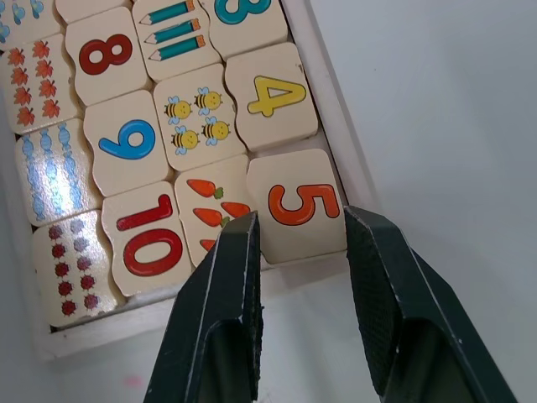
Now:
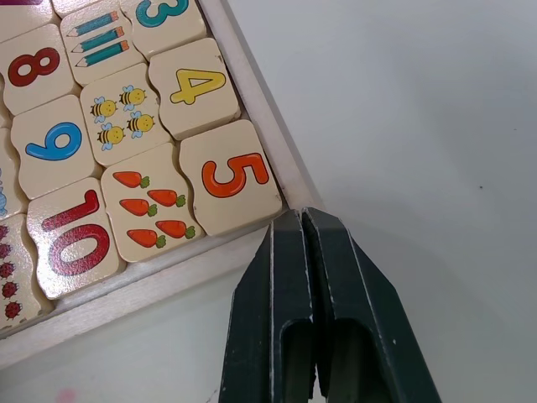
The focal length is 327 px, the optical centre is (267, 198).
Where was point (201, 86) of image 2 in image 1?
[280, 97]
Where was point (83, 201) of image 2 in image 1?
[157, 204]
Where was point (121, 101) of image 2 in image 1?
[196, 103]
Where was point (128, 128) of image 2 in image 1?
[203, 133]
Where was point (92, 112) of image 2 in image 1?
[166, 112]
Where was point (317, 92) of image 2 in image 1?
[398, 117]
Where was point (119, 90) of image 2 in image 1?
[194, 91]
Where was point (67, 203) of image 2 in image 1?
[141, 205]
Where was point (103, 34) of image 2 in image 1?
[178, 25]
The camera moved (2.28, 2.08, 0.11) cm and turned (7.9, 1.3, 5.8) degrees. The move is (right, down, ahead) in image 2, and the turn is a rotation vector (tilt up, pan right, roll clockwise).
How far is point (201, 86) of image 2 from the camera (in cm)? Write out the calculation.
Same point in image 1: (280, 97)
Lens distortion: small
Without the rotation = (280, 97) rotated by (-7.9, -1.3, -5.8) degrees = (265, 144)
Shift in x = 265 - 201 = 64 px
Pixels from centre = 265 - 267 = -2 px
Depth = (focal length * move right - pixels from centre * move ahead) / shift = (327 * 2.28 - (-2) * 0.11) / 64 = (745.56 - (-0.22)) / 64 = 745.78 / 64 = 11.7 cm
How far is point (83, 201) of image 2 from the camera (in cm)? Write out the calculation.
Same point in image 1: (157, 204)
Lens distortion: small
Without the rotation = (157, 204) rotated by (-7.9, -1.3, -5.8) degrees = (151, 261)
Shift in x = 151 - 83 = 68 px
Pixels from centre = 151 - 267 = -116 px
Depth = (focal length * move right - pixels from centre * move ahead) / shift = (327 * 2.28 - (-116) * 0.11) / 68 = (745.56 - (-12.76)) / 68 = 758.32 / 68 = 11.2 cm
